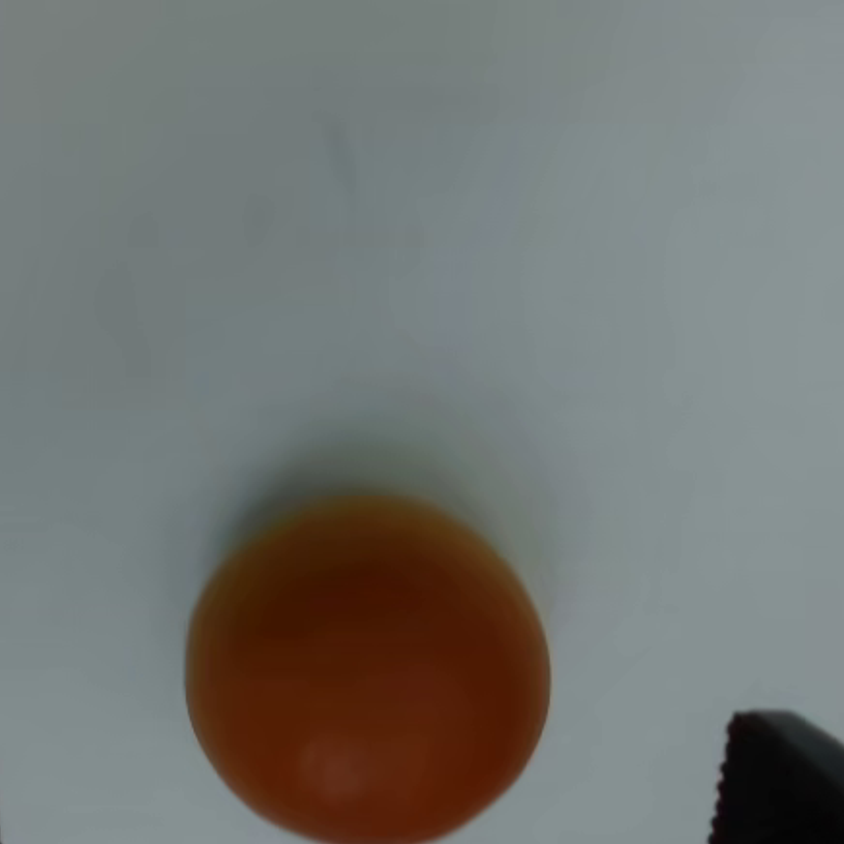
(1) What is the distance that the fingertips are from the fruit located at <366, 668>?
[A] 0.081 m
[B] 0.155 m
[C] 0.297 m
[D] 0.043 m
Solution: A
